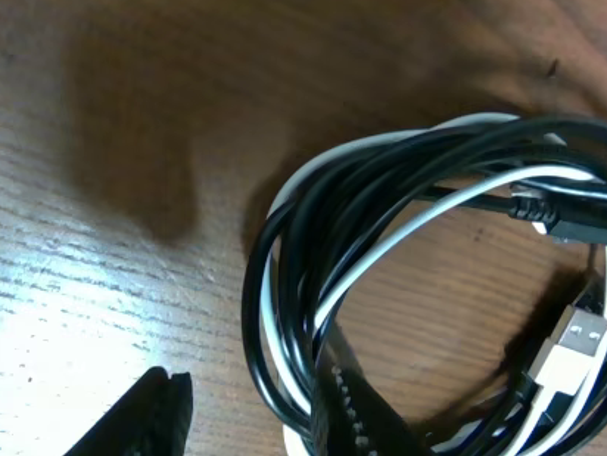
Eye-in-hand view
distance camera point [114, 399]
12.6 cm

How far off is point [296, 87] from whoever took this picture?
11.3 cm

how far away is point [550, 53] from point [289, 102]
7.3 cm

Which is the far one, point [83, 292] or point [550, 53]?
Point [550, 53]

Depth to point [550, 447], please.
16.7 cm

